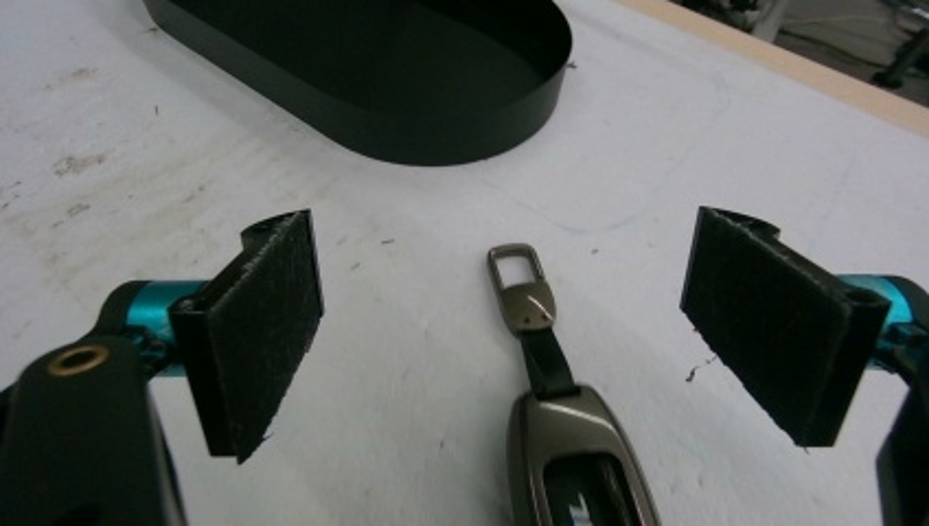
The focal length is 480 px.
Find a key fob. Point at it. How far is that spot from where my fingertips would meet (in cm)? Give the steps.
Where the fingertips would meet: at (501, 290), depth ≈ 11.2 cm
Key fob: at (579, 487), depth ≈ 14.0 cm
Ahead = object depth - fingertip depth = 14.0 - 11.2 = 2.8 cm
Right of the fingertips ≈ 2.5 cm
Down from the fingertips ≈ 6.0 cm
Total distance = √(ahead² + right² + down²) = √(2.8² + 2.5² + 6.0²) = 7.1 cm
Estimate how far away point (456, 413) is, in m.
0.165
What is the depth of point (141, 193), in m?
0.213
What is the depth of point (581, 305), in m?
0.194
